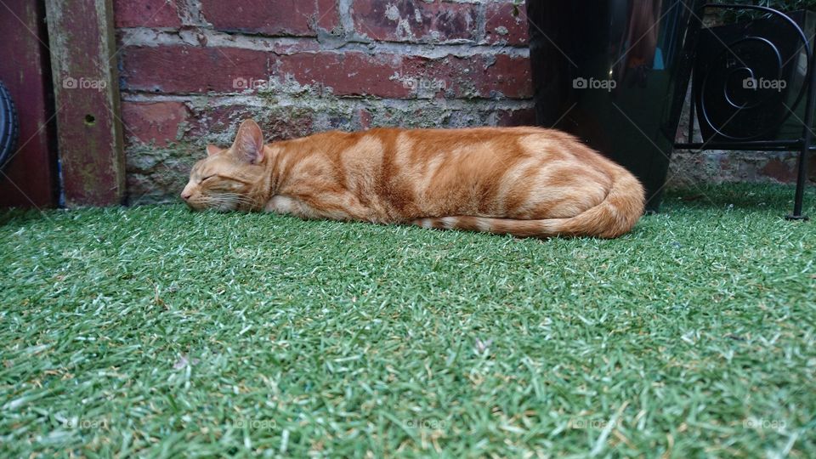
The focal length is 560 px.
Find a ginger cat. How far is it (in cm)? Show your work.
Location: (426, 181)
Edges: (195, 171), (640, 191)
Span in pixels = √((640 - 195)² + (191 - 171)²) = 445 px
Physical span ≈ 52.0 cm
Distance from the camera = focal length · physical span / span in pixels = 560 · 52.0 / 445 = 65.4 cm
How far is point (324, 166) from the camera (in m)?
0.701
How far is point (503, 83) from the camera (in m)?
0.824
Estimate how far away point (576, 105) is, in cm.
69.5
